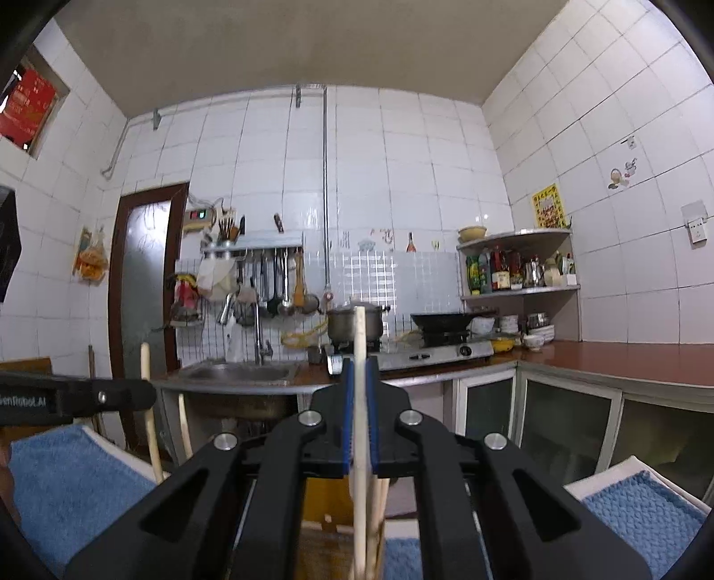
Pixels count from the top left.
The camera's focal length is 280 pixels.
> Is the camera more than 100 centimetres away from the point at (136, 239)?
yes
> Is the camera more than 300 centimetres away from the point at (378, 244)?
no
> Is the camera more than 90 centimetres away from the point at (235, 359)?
yes
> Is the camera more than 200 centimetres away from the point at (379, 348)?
no
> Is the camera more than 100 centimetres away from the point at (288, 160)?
yes
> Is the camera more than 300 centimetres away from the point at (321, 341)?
no
